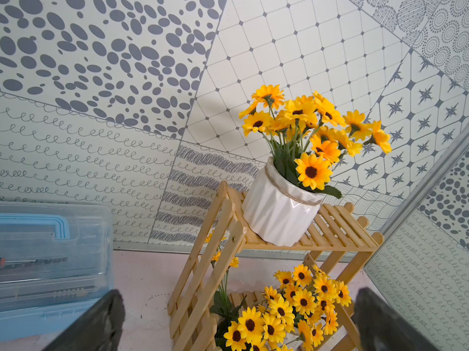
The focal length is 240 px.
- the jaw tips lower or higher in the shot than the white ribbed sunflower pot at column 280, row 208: Lower
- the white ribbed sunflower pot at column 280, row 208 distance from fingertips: 19.5 cm
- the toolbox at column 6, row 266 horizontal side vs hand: Left
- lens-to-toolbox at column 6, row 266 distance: 33.3 cm
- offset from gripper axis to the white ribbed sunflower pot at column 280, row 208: Right: 4.9 cm, down: 8.2 cm
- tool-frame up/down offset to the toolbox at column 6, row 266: Down: 17.8 cm
